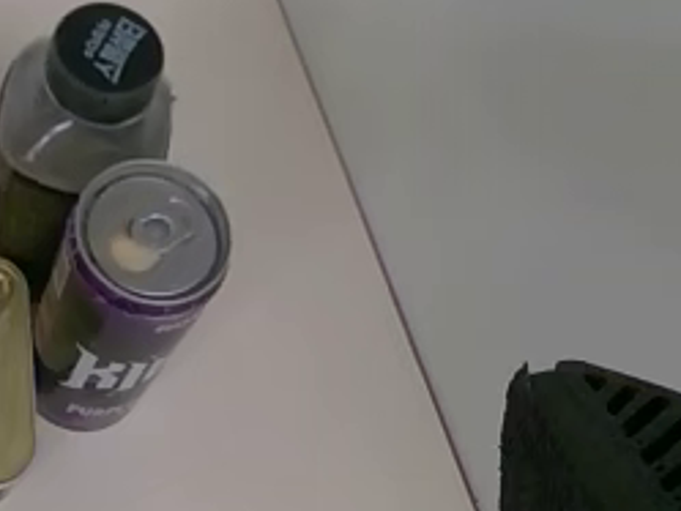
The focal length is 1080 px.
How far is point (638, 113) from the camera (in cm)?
39.3
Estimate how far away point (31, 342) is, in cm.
45.0
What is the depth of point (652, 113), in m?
0.39
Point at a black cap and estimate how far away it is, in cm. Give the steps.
Position in the image: (108, 53)
Edge pixels: (105, 4), (105, 121)
Span in the image = 121 - 4 = 117 px
Physical span ≈ 4.2 cm
Distance from the camera = focal length × physical span / span in the image = 1080 × 4.2 / 117 = 38.8 cm
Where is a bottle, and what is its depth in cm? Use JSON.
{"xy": [83, 107], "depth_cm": 37.3}
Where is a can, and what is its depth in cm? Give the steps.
Position in the image: (143, 258)
Edge pixels: (54, 273), (192, 323)
Span in the image = √((192 - 54)² + (323 - 273)²) = 147 px
Physical span ≈ 5.2 cm
Distance from the camera = focal length × physical span / span in the image = 1080 × 5.2 / 147 = 38.2 cm
